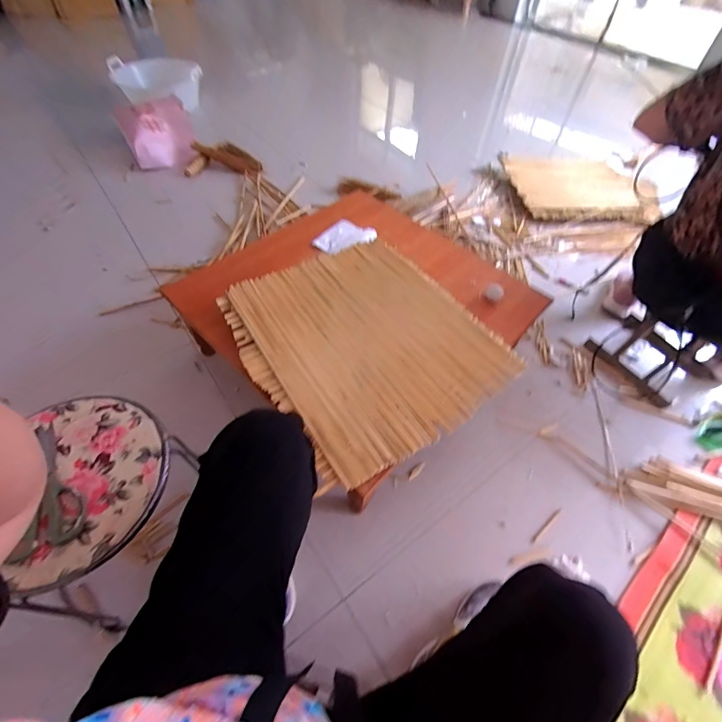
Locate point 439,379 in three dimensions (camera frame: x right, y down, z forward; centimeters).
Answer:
(15.8, 3.6, 73.3)

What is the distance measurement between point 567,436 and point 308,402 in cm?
69.1

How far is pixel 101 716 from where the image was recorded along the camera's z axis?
0.911ft

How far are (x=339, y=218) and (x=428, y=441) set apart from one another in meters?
0.726

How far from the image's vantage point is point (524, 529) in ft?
2.630

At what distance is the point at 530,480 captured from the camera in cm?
87.3

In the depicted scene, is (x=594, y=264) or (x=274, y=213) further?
(x=274, y=213)

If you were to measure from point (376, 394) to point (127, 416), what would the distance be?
16.89 inches

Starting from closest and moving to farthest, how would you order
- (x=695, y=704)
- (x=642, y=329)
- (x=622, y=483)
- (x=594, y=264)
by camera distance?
(x=695, y=704), (x=622, y=483), (x=642, y=329), (x=594, y=264)

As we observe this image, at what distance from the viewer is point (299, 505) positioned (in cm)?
45.4

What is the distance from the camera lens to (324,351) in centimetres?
74.8

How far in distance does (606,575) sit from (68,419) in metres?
1.051

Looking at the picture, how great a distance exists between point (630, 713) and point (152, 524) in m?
0.963

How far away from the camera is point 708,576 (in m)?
0.743

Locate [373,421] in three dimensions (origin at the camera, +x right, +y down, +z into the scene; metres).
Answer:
(0.023, 0.111, 0.674)

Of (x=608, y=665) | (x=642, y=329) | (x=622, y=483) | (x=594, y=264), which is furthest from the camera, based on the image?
(x=594, y=264)

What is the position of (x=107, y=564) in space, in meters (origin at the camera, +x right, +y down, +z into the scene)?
(-0.521, 0.420, 0.755)

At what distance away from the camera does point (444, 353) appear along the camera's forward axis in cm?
76.8

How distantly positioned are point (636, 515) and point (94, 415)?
1.115 m

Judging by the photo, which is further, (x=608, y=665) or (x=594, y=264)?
(x=594, y=264)

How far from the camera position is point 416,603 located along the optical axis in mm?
724

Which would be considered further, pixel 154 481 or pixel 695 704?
pixel 695 704

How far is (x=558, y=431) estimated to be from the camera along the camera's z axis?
0.950 m
